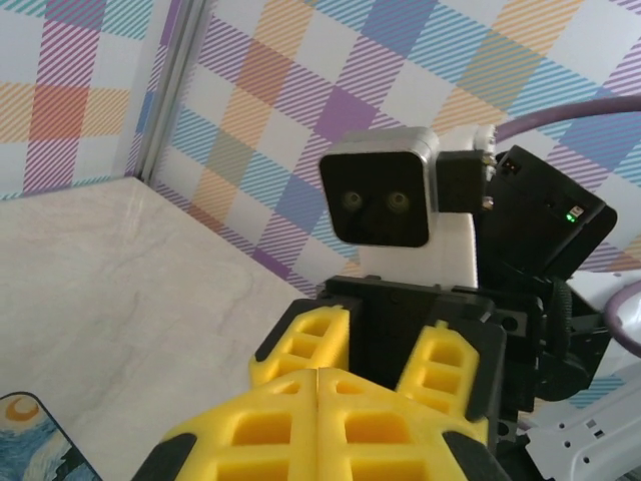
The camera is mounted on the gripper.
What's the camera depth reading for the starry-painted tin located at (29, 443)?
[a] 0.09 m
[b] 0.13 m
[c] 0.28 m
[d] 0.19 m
[c]
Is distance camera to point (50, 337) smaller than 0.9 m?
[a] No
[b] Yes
[b]
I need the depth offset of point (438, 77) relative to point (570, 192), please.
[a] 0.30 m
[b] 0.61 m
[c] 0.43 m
[c]
